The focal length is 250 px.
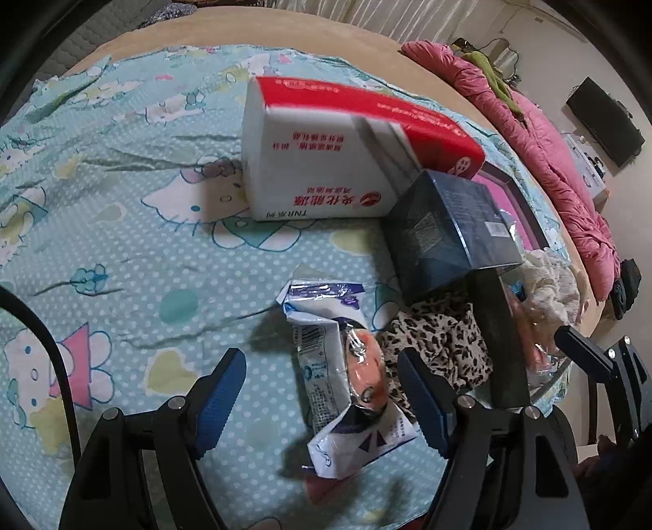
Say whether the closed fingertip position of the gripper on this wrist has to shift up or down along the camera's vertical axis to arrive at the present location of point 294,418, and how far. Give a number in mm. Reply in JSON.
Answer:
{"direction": "down", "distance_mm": 35}

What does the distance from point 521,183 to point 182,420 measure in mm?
643

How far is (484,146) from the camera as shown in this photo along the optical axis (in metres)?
0.419

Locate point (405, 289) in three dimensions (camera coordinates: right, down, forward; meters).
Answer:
(0.061, 0.003, 0.178)

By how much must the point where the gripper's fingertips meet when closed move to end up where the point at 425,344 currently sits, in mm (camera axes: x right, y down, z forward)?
(63, 2, 12)

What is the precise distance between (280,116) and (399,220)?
0.378ft

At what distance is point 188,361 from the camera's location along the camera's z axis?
4.42 inches

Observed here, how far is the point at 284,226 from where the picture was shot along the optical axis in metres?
0.166

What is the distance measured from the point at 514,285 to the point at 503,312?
28 millimetres

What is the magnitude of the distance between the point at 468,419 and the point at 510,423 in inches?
0.77

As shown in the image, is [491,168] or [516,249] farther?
[491,168]

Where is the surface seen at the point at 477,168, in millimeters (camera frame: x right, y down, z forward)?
(128, -97, 162)

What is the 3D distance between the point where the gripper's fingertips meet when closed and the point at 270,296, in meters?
0.043

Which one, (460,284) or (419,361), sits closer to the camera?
(419,361)

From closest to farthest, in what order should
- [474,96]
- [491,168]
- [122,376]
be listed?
[122,376] → [491,168] → [474,96]

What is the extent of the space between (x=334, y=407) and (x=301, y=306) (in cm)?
5.1

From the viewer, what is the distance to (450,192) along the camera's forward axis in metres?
0.140

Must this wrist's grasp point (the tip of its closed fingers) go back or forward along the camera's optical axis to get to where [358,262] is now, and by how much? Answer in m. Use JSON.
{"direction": "forward", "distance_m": 0.043}

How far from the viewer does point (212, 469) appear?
0.090m

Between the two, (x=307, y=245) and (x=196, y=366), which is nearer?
(x=196, y=366)

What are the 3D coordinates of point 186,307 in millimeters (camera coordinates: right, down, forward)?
(-74, 12, 121)

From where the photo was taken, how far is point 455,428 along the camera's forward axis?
63 mm

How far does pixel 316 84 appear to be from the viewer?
12.0 cm

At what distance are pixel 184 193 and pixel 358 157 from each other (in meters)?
0.121

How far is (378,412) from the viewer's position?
10.5 cm

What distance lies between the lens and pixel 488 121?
23.68 inches

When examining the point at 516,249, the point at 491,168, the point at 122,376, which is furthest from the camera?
the point at 491,168
